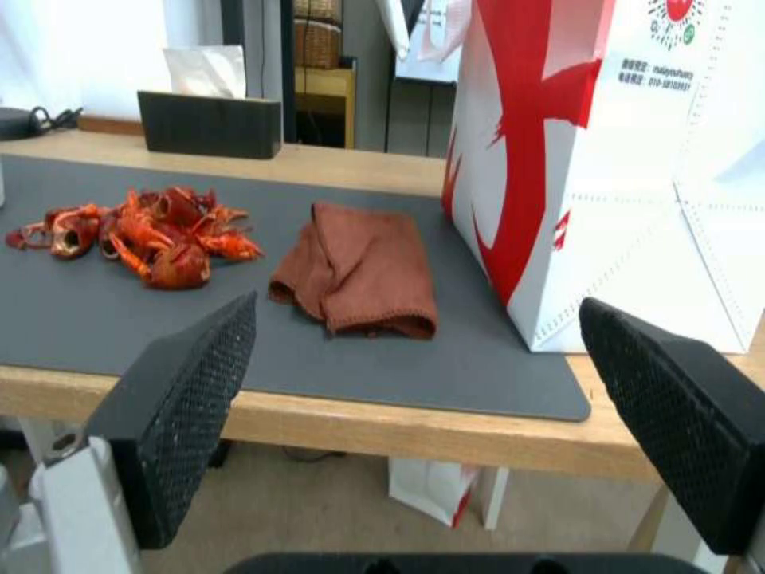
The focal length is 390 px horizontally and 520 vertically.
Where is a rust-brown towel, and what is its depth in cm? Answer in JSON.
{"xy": [358, 272], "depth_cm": 33.5}
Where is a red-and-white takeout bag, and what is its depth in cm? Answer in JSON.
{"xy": [606, 160], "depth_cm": 25.1}
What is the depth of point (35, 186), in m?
0.506
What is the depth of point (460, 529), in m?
1.035
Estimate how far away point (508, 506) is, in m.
1.096
